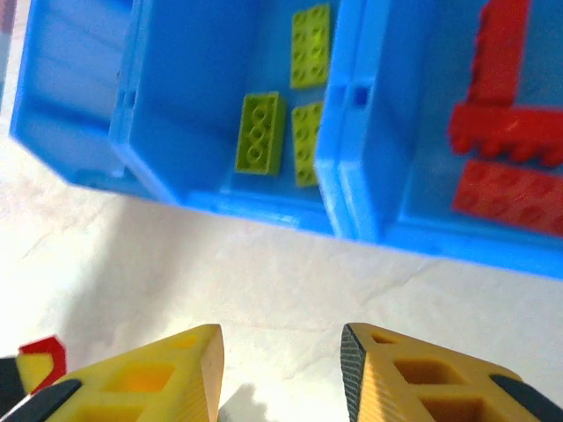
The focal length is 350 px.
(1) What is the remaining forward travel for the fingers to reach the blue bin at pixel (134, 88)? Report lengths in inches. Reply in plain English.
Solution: Depth-wise, along the approach, the blue bin at pixel (134, 88) lies in front of the fingers by 6.6 inches.
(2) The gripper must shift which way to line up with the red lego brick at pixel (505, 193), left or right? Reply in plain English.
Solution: In the photo, the red lego brick at pixel (505, 193) is found to the right of the gripper.
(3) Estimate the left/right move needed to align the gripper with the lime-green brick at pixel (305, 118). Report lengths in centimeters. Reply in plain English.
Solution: The off-center distance of the lime-green brick at pixel (305, 118) from the gripper centerline is 2.0 centimeters to the right.
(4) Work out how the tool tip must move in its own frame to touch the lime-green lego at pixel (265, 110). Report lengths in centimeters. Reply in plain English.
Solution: The TCP reaches the lime-green lego at pixel (265, 110) after a tool-frame translation of 1.2 centimeters to the left, 2.4 centimeters up and 21.5 centimeters forward.
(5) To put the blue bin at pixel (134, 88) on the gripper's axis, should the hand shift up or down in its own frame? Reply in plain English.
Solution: In the end effector's frame, the vertical direction toward the blue bin at pixel (134, 88) is up.
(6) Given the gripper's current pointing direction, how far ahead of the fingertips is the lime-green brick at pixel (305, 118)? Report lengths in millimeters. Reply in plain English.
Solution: The axial distance from the jaws to the lime-green brick at pixel (305, 118) is 208 millimeters.
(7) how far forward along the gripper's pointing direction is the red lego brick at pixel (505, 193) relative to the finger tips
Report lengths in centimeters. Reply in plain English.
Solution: Projected onto the approach axis, the distance from the fingertips to the red lego brick at pixel (505, 193) comes to 11.3 centimeters.
